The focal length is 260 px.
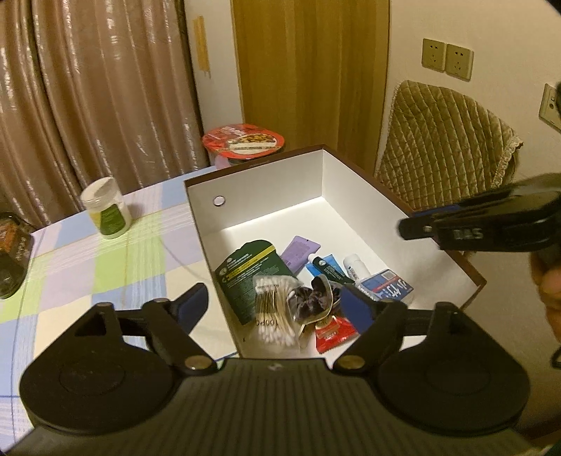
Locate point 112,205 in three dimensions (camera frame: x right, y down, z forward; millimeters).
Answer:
(-310, -35, 429)

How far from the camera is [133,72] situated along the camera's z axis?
1023 millimetres

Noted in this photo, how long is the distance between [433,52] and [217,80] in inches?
26.61

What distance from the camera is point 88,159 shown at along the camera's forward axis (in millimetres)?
1182

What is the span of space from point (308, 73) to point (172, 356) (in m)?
0.72

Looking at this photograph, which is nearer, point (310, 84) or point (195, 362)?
point (195, 362)

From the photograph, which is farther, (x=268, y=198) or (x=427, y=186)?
(x=427, y=186)

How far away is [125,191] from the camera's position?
4.595 feet

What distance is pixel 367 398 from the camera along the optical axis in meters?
0.05

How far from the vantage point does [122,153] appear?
4.215ft

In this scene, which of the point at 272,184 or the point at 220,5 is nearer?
the point at 272,184

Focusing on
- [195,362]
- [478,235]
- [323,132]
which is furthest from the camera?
[323,132]

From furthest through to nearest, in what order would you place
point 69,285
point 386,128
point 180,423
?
point 386,128, point 69,285, point 180,423

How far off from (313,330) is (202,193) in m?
0.26

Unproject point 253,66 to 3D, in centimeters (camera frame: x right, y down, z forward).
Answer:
(-5.2, -37.9, 54.9)

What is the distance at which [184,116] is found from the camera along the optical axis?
128.0cm

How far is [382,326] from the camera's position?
7.7 centimetres

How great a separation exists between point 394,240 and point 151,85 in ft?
4.40

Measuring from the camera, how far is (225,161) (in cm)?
49.3

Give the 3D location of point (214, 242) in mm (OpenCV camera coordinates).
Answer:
(-102, 31, 434)

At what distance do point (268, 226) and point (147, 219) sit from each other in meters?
0.25

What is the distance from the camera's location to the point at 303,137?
73.8 cm

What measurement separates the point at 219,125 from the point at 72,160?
927mm
